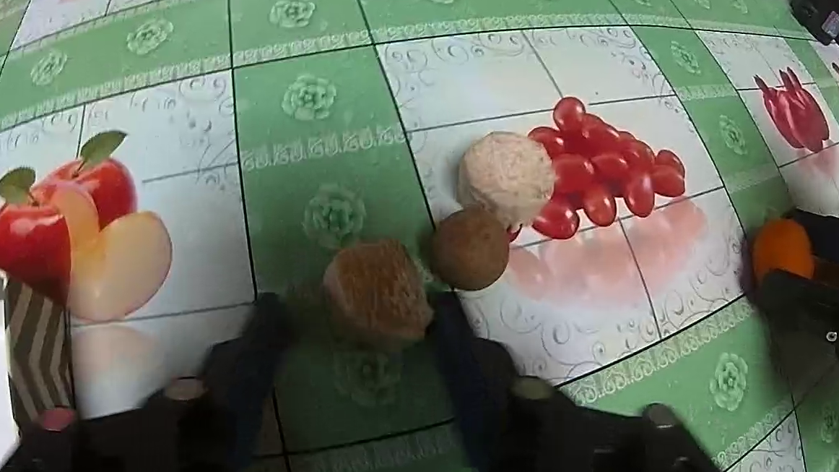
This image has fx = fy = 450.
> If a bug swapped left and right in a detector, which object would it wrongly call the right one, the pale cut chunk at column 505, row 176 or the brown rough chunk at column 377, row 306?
The brown rough chunk
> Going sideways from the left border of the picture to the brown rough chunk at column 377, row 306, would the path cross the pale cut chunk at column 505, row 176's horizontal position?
No
